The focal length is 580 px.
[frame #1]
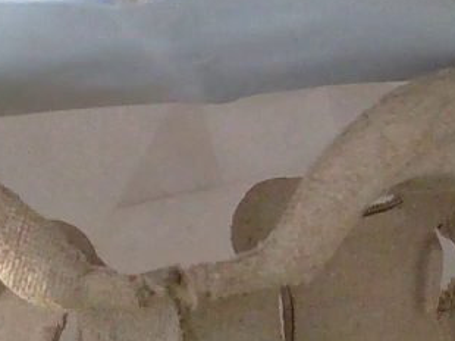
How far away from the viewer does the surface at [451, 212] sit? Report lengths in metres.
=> 0.117 meters.
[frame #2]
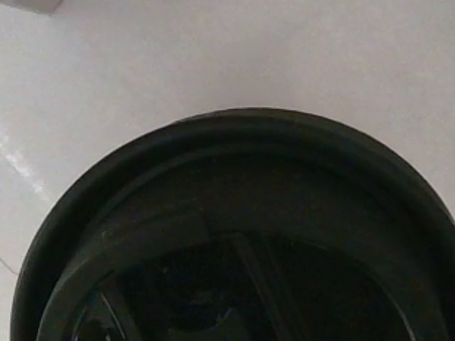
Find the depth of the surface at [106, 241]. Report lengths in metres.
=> 0.089 meters.
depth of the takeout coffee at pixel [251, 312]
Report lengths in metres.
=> 0.089 meters.
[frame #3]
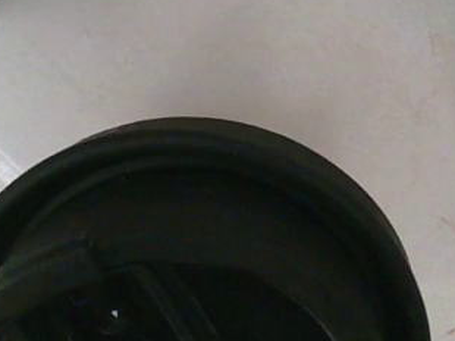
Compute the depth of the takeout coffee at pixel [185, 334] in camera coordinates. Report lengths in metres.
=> 0.081 meters.
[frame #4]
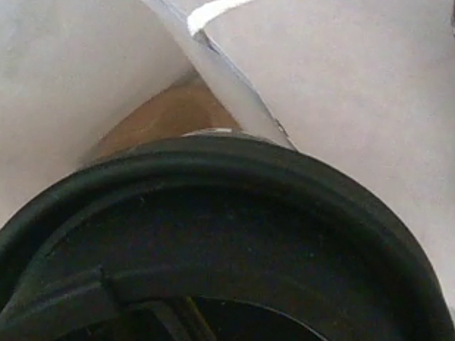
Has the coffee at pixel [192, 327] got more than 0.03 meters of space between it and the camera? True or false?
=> True.
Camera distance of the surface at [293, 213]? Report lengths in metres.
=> 0.090 meters.
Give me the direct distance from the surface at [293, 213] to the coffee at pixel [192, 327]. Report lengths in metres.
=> 0.023 meters.
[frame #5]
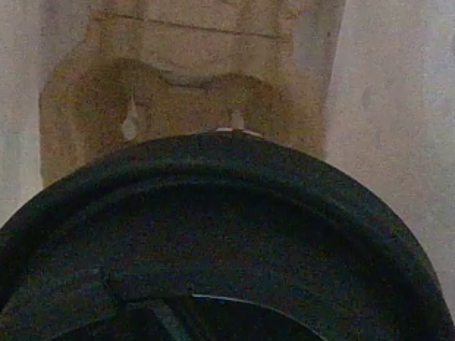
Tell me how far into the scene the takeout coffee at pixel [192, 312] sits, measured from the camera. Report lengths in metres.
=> 0.074 meters.
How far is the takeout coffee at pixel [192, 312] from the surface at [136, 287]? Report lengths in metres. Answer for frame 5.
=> 0.008 meters.
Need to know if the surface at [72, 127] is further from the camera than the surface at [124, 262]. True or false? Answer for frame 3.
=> True.
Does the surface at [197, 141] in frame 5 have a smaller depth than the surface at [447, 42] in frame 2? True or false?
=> True.
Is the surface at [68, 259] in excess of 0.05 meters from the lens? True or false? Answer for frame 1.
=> True.
